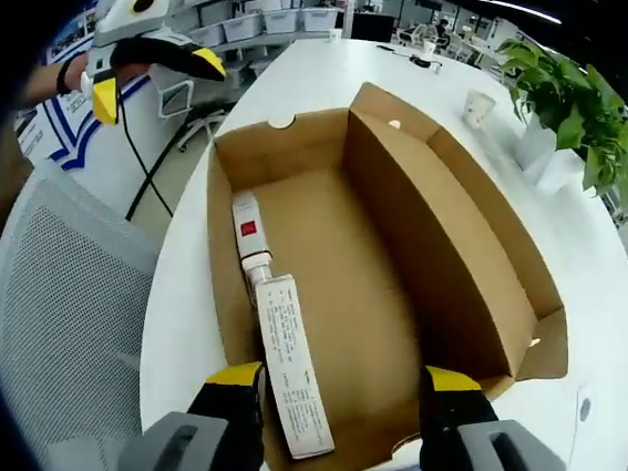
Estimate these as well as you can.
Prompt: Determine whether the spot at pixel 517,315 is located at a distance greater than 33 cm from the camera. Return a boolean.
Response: false

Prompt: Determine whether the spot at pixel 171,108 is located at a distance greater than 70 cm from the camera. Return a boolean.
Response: true

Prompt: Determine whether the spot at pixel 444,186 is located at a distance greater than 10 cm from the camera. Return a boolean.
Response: true

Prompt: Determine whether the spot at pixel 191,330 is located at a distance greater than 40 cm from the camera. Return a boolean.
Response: false

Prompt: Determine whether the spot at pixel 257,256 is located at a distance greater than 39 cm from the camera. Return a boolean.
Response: false

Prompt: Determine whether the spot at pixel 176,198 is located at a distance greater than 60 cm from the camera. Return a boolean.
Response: true

